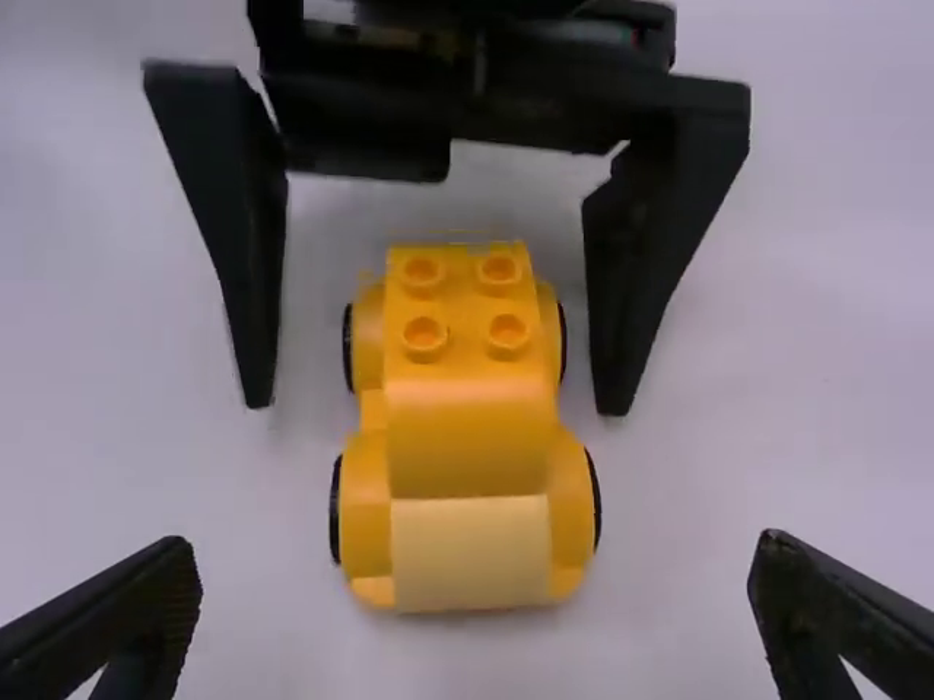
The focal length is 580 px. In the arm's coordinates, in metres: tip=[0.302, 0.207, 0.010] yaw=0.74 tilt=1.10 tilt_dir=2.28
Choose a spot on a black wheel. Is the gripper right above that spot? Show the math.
Black wheel: at (336, 518)
Spot straight below the gripper: (464, 610)
Error right in the image: about -0.028 m
Error up in the image: about 0.016 m
Image right, in the arm's axes = (cos(yaw), sin(yaw)) = (cos(0.74), sin(0.74)) = (0.738, 0.674)
Image up, in the arm's axes = (-sin(yaw), cos(yaw)) = (-0.674, 0.738)
Move = error right * image right + error up * image up = -0.028 * (0.738, 0.674) + 0.016 * (-0.674, 0.738) = (-0.031, -0.007) m
Target = tip + move = (0.302, 0.207) + (-0.031, -0.007) = (0.271, 0.200) m
Length of the move = sqrt((-0.031)^2 + (-0.007)^2) = 0.032 m
Lined up (within 0.02 m)? 0.032 >= 0.02, so no
